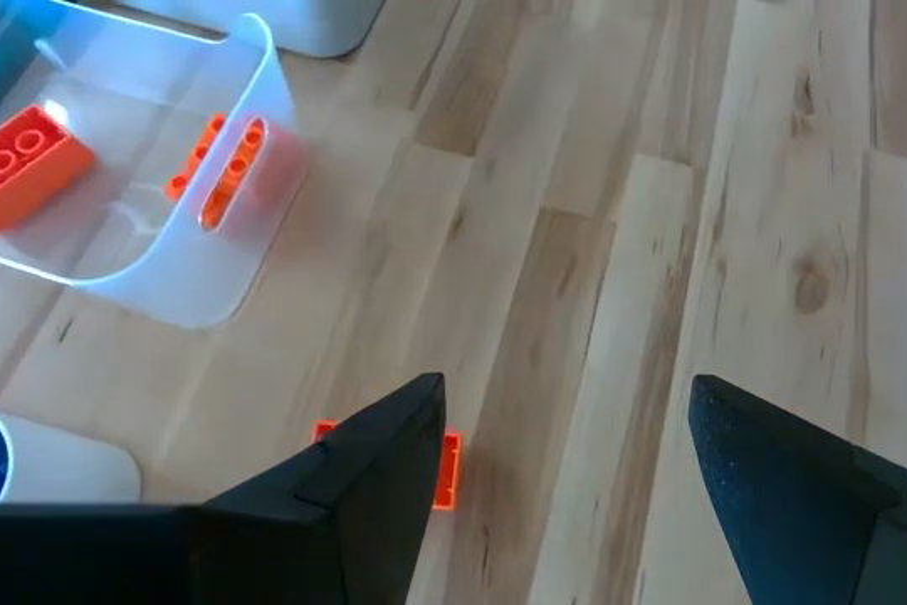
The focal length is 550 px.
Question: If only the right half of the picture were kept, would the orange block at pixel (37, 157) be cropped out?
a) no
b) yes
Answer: b

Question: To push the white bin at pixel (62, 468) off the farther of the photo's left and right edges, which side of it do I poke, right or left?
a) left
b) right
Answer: a

